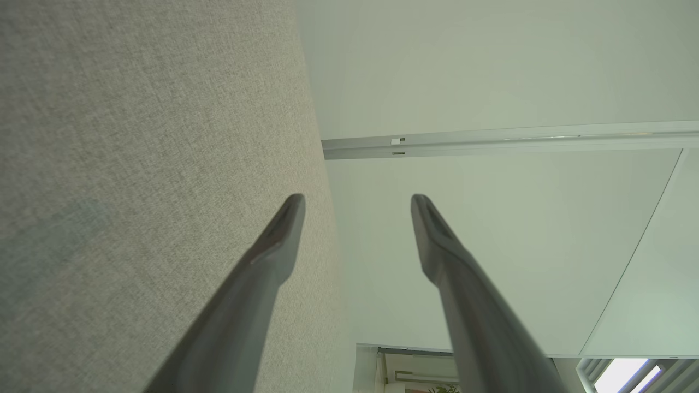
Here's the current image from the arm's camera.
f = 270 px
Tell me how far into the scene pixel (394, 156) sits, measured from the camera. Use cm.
approximately 78.1 cm
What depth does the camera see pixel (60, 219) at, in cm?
approximately 9.9 cm
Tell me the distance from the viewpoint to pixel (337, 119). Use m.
approximately 0.743 m
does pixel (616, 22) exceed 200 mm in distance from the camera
yes
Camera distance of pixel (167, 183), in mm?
approximately 145 mm
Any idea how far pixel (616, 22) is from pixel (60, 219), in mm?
approximately 882 mm
